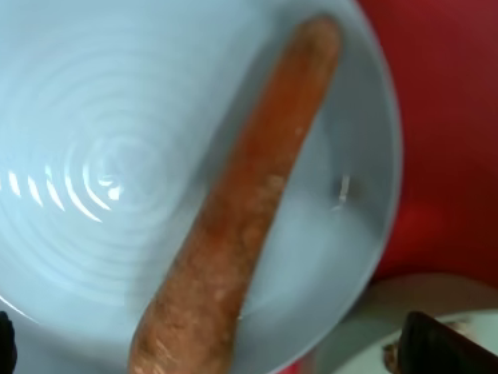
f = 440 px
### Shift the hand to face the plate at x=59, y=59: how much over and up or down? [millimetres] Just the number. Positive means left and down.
52, -44

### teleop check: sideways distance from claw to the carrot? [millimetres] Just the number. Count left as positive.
9

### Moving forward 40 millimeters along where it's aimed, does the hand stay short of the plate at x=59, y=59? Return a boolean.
true

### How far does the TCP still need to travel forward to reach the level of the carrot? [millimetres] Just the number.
32

